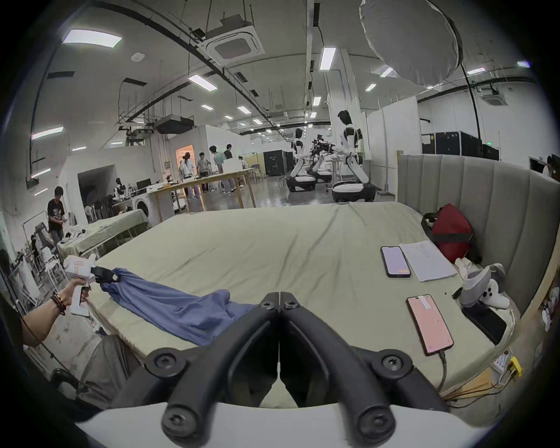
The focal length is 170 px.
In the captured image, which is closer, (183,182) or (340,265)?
(340,265)

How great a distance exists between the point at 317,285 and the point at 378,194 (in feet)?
10.56

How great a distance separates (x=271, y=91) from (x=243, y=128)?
8.446 ft

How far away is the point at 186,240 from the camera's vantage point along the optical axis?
2.690ft

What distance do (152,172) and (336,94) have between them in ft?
27.75

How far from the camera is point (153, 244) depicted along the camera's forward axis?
0.81 metres

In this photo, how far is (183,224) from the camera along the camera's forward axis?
1121 millimetres

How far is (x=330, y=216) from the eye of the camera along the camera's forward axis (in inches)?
35.31

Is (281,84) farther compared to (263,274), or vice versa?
(281,84)

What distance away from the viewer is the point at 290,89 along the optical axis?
22.017 ft

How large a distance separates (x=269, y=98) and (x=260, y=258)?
983.0cm

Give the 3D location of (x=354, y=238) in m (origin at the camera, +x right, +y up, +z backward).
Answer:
(0.305, -0.057, -0.631)

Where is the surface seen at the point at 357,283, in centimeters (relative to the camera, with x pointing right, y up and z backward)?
(21.0, -16.2, -40.1)

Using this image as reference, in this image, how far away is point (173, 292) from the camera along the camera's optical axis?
1.335 feet

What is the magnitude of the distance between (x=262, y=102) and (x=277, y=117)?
1442 millimetres

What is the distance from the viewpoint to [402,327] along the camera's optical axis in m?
0.24

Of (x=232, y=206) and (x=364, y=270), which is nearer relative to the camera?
(x=364, y=270)

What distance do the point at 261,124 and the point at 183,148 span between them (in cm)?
405.1

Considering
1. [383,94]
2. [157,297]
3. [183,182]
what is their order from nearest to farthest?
[157,297] < [183,182] < [383,94]

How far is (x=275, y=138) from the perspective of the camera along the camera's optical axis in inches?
296.76

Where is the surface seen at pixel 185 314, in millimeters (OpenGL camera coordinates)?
(-234, -225, -328)

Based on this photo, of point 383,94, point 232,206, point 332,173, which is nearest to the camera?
point 232,206

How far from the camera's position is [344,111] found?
206.6 cm
